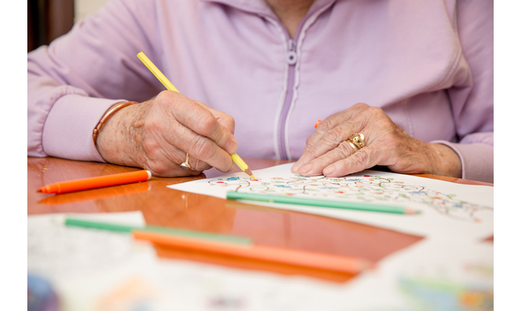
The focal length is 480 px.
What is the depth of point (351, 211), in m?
0.371
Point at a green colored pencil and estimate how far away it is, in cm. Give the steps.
Position in the image: (319, 203)
Opposite edges: (226, 194), (419, 212)
Apparent span = sqrt((419 - 226)^2 + (212 - 194)^2) = 194 px
Actual span: about 15.3 cm
Depth = focal length * actual span / apparent span = 480 * 15.3 / 194 = 37.9 cm
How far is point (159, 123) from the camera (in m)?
0.491
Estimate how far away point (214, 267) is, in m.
0.287
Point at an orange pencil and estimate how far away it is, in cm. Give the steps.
Position in the image: (261, 253)
Opposite edges: (132, 232), (369, 266)
Apparent span = sqrt((369 - 132)^2 + (266 - 232)^2) = 239 px
Actual span: about 14.2 cm
Depth = focal length * actual span / apparent span = 480 * 14.2 / 239 = 28.5 cm
